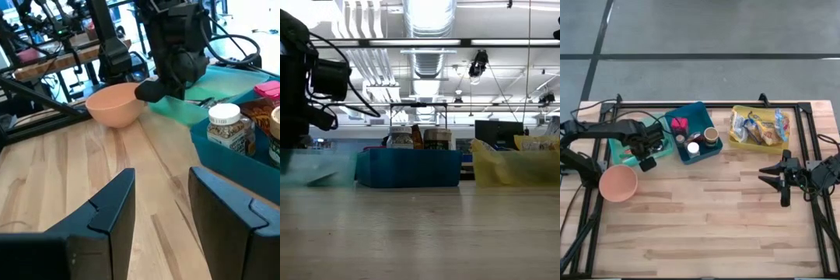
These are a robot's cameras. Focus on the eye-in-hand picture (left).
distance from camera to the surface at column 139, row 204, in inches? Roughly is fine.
16 inches

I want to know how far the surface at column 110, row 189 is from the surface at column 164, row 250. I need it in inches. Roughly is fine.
11 inches

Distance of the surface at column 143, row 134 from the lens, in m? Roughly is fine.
0.58 metres

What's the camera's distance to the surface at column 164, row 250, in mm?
327 millimetres

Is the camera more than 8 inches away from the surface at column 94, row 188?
yes

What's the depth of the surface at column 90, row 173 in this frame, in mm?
503 millimetres

